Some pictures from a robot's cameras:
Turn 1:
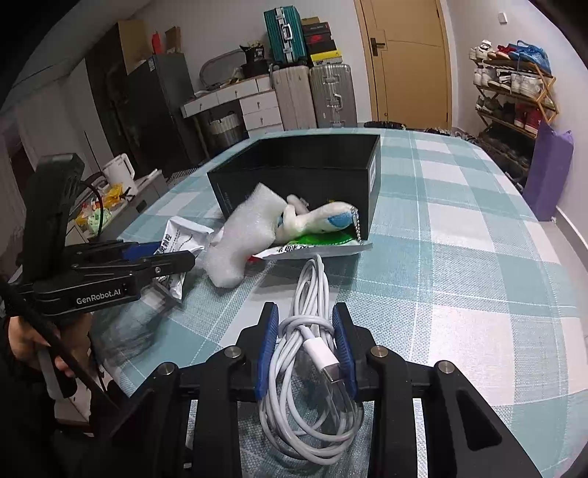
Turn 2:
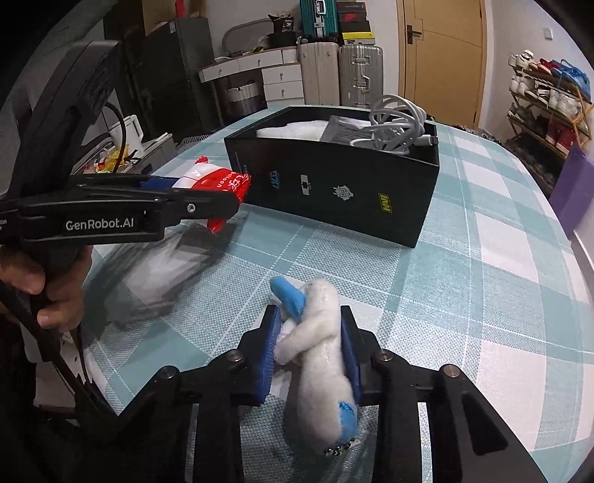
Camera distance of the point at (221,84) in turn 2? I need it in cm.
168.9 cm.
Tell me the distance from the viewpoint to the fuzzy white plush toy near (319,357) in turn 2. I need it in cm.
8.3 cm.
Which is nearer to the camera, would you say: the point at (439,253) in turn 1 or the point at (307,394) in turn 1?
The point at (307,394) in turn 1.
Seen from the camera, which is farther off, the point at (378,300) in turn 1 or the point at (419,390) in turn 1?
The point at (378,300) in turn 1.
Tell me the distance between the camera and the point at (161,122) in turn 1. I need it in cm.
178.3 cm.
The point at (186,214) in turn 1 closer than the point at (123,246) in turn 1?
No.
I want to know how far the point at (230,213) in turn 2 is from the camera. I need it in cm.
14.5 cm.
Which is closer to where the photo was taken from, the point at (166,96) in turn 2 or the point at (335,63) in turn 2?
The point at (335,63) in turn 2.
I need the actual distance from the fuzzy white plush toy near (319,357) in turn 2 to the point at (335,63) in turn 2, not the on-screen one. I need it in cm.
198.6 cm.
